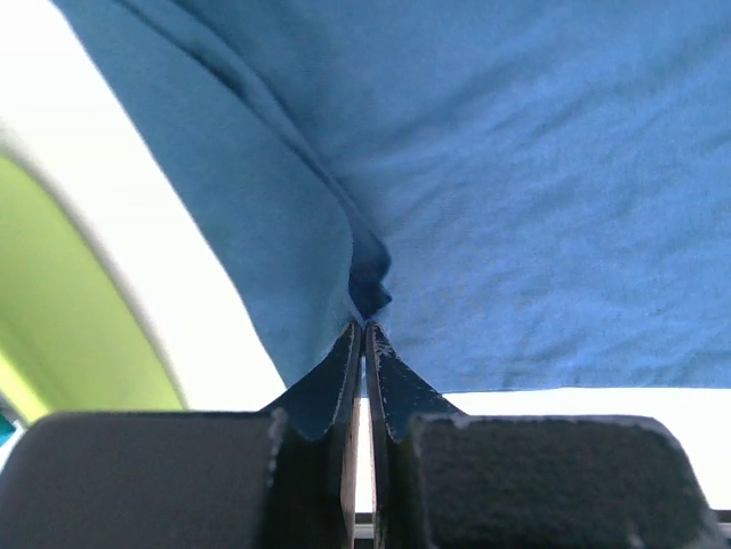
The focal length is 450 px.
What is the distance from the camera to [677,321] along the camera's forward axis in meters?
0.19

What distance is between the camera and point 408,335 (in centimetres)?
20.2

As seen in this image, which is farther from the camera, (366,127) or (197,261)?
(197,261)

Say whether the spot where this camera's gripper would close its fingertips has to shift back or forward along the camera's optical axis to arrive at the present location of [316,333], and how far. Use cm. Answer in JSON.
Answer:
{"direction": "forward", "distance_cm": 5.3}

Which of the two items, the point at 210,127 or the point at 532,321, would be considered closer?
the point at 210,127

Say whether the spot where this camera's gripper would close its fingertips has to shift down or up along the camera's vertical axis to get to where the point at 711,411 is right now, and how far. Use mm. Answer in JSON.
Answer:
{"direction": "down", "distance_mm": 43}

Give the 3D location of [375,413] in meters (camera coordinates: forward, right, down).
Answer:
(0.078, 0.002, 0.023)

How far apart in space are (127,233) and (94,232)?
15 millimetres

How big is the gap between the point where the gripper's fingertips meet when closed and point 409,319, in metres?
0.05

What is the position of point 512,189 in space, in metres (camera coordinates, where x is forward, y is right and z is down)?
(0.167, 0.056, -0.035)

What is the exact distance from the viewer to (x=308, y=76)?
0.15 meters

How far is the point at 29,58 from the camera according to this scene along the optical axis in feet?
0.52

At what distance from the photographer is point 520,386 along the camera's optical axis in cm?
20.8

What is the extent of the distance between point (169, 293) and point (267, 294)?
0.152 ft

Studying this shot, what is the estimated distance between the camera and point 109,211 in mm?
186

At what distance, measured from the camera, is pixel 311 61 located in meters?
0.15

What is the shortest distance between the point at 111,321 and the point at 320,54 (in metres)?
0.13

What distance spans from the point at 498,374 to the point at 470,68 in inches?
5.22

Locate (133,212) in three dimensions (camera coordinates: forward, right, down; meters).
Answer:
(0.185, -0.096, -0.029)

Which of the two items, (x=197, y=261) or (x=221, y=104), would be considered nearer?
(x=221, y=104)

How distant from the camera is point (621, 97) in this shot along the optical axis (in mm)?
147

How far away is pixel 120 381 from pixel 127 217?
0.221 ft

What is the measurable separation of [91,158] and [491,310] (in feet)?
0.57

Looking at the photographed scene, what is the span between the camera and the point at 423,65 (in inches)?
5.87

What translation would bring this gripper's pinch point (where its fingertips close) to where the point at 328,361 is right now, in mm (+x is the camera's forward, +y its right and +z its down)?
(-44, -7, 2)
